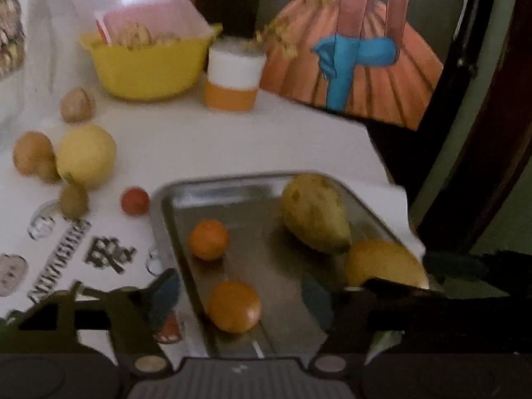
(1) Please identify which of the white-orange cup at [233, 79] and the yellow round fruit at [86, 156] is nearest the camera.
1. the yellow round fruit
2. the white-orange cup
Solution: 1
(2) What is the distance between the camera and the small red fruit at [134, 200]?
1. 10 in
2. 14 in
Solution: 1
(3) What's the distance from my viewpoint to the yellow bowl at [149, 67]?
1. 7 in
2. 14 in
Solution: 2
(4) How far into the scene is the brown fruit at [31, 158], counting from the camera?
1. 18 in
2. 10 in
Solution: 2
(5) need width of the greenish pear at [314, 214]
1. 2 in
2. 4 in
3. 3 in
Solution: 1
